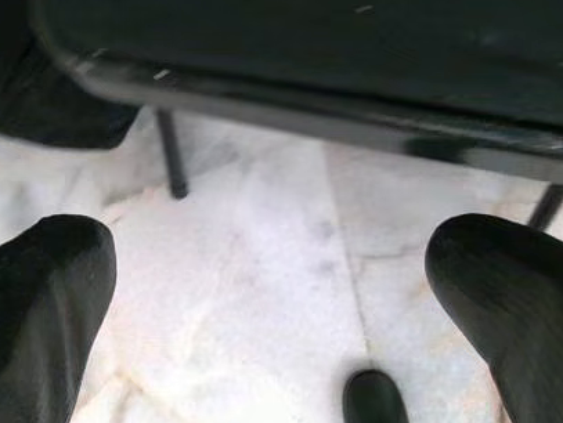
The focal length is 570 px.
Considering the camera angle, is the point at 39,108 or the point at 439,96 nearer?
the point at 439,96

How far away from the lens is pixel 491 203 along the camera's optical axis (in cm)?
67.3

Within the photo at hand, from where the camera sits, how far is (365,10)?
287 mm

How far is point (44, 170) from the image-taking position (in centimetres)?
77.3

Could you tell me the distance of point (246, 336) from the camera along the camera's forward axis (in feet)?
2.250

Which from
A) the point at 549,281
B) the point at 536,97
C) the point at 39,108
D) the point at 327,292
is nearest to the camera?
the point at 549,281

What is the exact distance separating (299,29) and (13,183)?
24.85 inches

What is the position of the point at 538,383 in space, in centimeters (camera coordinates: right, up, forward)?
(3.4, -2.3, 7.6)

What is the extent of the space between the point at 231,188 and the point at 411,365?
0.304 m

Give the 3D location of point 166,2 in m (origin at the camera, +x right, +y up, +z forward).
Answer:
(-0.064, 0.117, 0.308)

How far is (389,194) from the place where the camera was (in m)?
0.690

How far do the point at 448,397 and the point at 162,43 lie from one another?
52.1cm

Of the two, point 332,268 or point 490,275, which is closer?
point 490,275

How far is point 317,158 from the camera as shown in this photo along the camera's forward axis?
70.9 centimetres

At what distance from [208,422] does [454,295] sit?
2.099ft

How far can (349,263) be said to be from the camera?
0.683m

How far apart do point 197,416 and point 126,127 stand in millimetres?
384

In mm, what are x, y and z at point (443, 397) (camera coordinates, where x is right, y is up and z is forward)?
(182, -211, 644)

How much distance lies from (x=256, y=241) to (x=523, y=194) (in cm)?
32.1

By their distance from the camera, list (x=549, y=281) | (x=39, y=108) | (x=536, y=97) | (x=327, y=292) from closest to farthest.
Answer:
(x=549, y=281)
(x=536, y=97)
(x=39, y=108)
(x=327, y=292)

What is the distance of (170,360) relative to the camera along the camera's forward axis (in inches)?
27.32

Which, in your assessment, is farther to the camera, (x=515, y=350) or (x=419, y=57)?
(x=419, y=57)

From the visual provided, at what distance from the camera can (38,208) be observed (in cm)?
76.6
